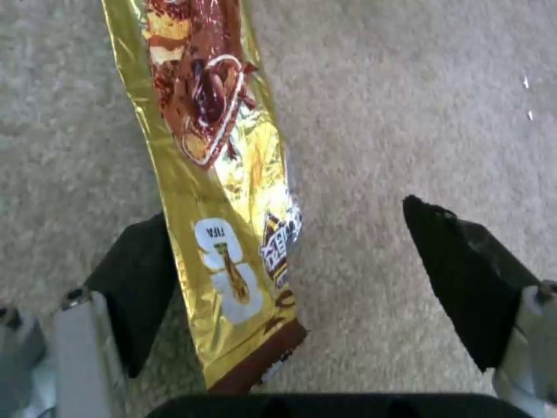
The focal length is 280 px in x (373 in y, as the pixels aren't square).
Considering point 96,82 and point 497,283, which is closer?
point 497,283

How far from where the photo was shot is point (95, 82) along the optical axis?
114mm

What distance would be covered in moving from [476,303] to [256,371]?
0.240 feet

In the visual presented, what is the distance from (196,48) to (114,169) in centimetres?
5.2

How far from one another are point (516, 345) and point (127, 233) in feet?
0.387

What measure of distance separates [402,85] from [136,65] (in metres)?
0.150

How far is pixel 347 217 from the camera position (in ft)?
0.467

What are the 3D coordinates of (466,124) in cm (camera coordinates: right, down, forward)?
(13.2, -4.5, 19.7)

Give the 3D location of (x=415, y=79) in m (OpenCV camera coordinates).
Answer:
(0.090, -0.064, 0.184)

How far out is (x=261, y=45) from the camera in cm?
14.0

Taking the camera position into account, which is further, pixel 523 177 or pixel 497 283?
pixel 523 177

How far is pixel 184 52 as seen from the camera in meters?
0.122

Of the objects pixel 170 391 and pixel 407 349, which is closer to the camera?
pixel 170 391

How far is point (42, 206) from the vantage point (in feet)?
0.323

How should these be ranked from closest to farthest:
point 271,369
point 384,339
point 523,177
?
1. point 271,369
2. point 384,339
3. point 523,177

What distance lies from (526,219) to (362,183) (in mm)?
148

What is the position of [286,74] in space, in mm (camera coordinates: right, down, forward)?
(4, -51, 141)

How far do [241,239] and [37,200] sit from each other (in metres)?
0.072

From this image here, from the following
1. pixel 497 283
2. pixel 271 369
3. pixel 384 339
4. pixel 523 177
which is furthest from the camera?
pixel 523 177

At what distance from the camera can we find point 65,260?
9.8 cm

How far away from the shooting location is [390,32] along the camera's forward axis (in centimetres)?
18.4

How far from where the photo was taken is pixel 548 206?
0.726 feet

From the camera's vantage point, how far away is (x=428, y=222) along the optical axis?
10.8 cm
